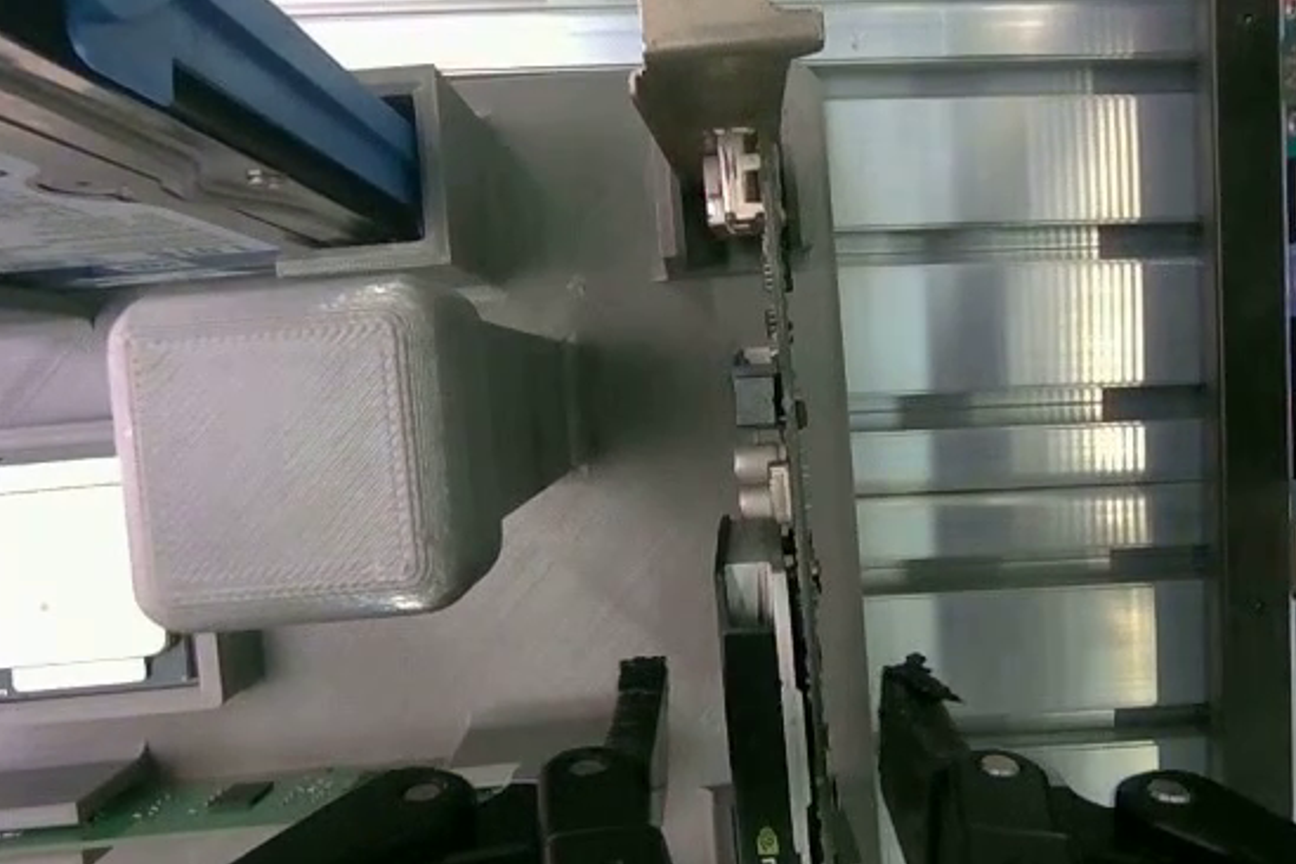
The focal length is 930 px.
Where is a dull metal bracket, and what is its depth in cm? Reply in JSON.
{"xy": [718, 43], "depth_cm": 9.6}
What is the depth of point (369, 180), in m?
0.152
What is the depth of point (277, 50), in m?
0.120
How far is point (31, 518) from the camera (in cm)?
19.5
